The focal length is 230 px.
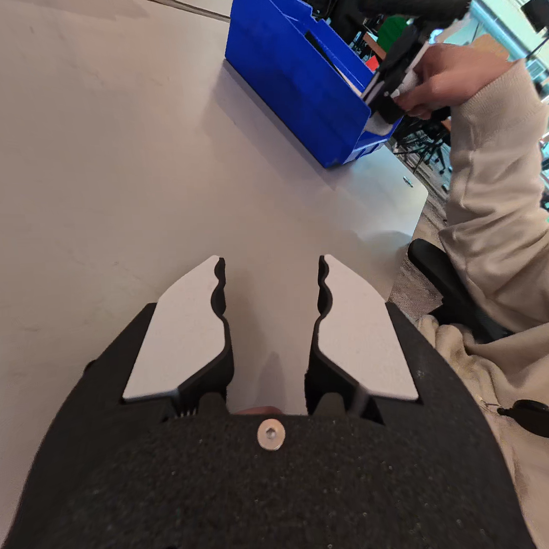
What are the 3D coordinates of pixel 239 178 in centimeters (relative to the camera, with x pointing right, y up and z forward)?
(-4.1, 11.4, 27.3)

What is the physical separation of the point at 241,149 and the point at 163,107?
9.7 cm

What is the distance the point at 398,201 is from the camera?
0.48 meters

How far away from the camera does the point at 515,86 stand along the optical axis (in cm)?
27.3

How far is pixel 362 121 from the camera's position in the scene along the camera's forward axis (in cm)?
31.3

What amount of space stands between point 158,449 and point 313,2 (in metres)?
4.16

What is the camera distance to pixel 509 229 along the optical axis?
316 mm

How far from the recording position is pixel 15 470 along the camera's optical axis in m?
0.10

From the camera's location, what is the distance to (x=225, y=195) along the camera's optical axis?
249 mm

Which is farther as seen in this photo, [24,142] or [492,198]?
[492,198]

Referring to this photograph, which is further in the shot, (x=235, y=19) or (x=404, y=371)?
(x=235, y=19)

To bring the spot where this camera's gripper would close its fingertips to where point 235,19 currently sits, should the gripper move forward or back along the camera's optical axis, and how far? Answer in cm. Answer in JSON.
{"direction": "forward", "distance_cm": 21.1}

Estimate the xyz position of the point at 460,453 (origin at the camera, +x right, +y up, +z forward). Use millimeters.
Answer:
(40, -38, 49)

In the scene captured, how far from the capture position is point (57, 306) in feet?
0.46

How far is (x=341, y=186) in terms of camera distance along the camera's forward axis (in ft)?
1.28

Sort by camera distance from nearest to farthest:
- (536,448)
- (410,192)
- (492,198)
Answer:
1. (536,448)
2. (492,198)
3. (410,192)

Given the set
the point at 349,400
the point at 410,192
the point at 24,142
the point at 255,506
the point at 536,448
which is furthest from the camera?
the point at 410,192

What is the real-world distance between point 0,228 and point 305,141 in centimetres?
38.2

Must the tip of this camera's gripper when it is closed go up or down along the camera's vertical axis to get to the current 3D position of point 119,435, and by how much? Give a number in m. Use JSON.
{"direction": "down", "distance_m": 0.046}

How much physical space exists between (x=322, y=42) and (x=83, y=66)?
44.7cm

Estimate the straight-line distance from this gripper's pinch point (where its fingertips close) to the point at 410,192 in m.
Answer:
0.55

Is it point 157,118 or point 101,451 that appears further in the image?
point 157,118

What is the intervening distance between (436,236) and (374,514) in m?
2.88

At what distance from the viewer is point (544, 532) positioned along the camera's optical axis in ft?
0.58

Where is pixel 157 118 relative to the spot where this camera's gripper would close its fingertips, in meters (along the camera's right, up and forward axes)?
(-0.127, 0.162, 0.111)

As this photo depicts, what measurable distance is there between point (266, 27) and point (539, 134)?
383mm

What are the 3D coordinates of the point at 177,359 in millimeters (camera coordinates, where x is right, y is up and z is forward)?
(-29, -25, 69)
